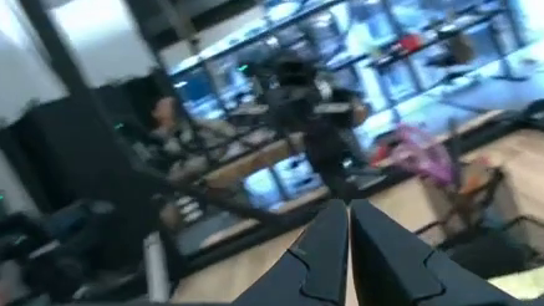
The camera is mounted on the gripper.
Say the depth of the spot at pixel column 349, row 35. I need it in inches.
171.5 in

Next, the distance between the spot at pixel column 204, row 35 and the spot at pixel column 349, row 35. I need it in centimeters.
153.0 cm

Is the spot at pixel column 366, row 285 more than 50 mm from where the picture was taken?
Yes

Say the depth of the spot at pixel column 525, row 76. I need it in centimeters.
409.6 cm

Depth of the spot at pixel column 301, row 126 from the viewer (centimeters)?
57.9 cm

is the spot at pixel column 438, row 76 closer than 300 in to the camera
Yes

